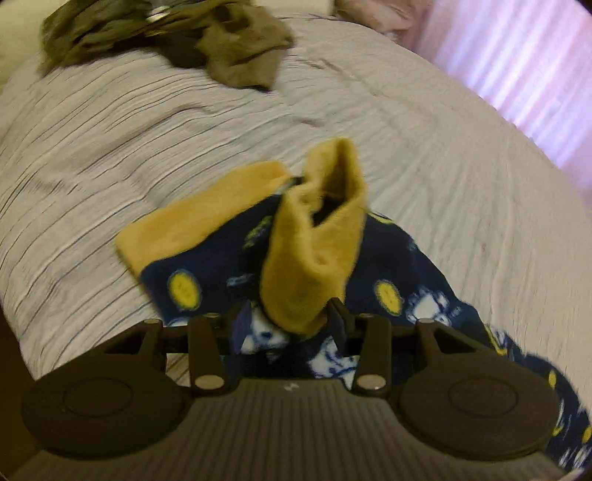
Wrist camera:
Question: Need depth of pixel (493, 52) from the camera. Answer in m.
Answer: 0.961 m

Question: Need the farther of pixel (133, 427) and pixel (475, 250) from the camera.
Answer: pixel (475, 250)

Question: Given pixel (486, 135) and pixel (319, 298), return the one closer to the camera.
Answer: pixel (319, 298)

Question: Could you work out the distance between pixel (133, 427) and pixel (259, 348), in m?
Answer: 0.120 m

